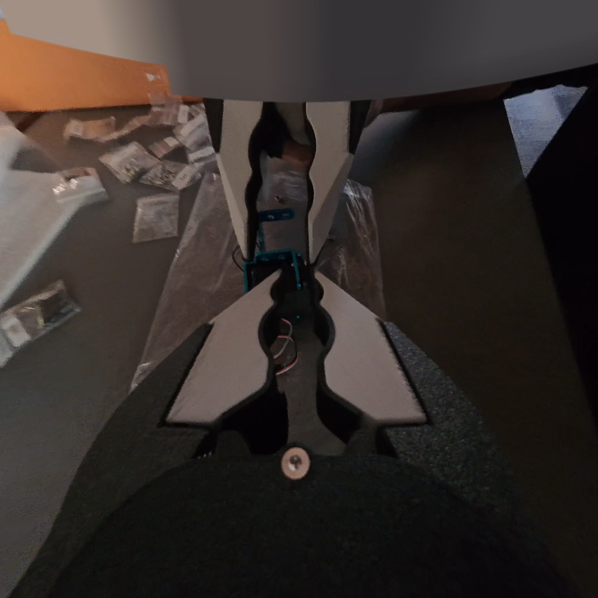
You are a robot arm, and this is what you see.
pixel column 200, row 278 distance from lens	21cm
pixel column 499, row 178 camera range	26cm
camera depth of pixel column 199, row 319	20cm
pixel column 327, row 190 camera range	14cm
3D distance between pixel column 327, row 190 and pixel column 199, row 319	13cm
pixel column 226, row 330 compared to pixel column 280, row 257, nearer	Pixel column 226, row 330
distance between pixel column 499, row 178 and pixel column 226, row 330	31cm
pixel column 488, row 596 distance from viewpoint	4cm
